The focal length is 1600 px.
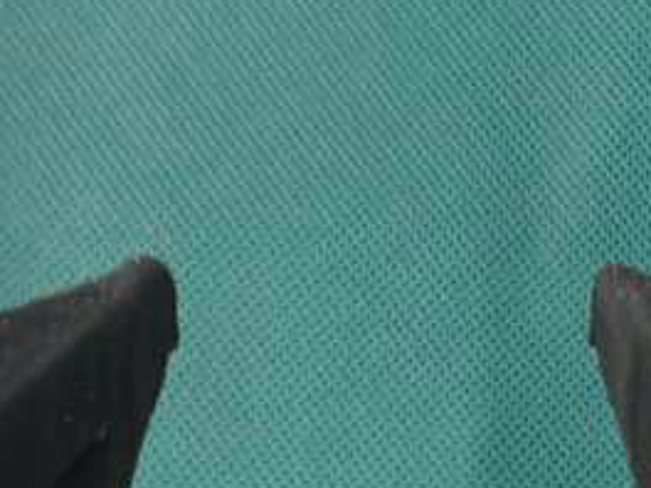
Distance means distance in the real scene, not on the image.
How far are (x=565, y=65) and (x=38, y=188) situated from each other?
0.08 metres

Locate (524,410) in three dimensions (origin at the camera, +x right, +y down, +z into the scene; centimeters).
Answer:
(2.9, 2.4, 23.0)

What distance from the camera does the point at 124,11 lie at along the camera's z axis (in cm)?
24.0

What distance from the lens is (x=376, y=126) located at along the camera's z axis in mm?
238

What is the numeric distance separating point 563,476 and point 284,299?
47 mm

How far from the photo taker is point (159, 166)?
236 mm

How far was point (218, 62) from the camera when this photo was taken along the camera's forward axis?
0.784 feet

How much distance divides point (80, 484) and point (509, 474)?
0.350ft

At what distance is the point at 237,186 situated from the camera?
23.5cm

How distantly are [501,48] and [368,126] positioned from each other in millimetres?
24

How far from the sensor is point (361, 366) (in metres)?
0.23

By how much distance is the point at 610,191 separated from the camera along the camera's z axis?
0.24 metres

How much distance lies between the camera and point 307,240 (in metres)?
0.23

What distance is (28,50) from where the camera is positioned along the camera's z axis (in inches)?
9.40

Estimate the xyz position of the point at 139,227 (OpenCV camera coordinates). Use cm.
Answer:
(-2.7, -0.2, 23.4)

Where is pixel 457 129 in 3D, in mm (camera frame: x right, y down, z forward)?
(20, -17, 238)

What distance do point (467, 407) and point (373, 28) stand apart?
0.06m

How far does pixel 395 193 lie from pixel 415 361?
0.082 feet
